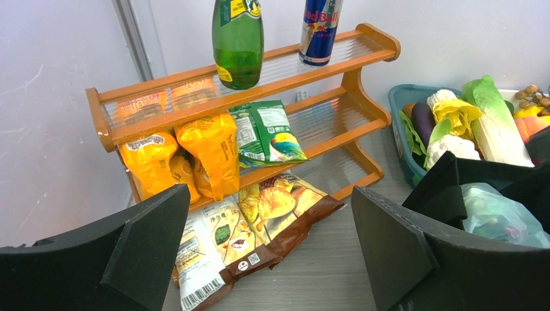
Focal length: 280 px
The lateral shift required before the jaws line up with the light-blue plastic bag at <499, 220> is 22.2 cm right.
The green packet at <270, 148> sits 32.7 cm from the gripper's fingertips.
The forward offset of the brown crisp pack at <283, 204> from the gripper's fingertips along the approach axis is 18.0 cm.
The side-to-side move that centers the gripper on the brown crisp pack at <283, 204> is 2.0 cm right.
